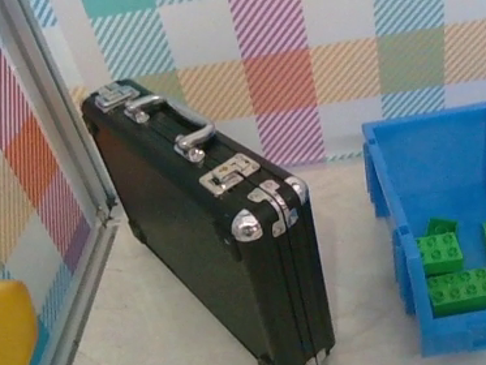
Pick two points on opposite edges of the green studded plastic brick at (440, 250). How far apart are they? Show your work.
Real size ≈ 3.7 cm
Opposite edges: (437, 235), (445, 273)
Size in pixels = √((445 − 437)² + (273 − 235)²) = 39 px
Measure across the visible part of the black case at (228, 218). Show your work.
Real size ≈ 32.0 cm
Opposite edges: (103, 88), (332, 327)
Size in pixels = √((332 − 103)² + (327 − 88)²) = 331 px
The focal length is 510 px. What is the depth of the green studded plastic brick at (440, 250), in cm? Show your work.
Depth = focal length × real size / size in pixels = 510 × 3.7 / 39 = 48.4 cm
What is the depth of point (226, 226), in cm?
35.1
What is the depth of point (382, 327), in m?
0.49
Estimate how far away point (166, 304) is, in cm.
55.9
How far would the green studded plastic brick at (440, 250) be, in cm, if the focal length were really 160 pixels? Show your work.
Depth = focal length × real size / size in pixels = 160 × 3.7 / 39 = 15.2 cm
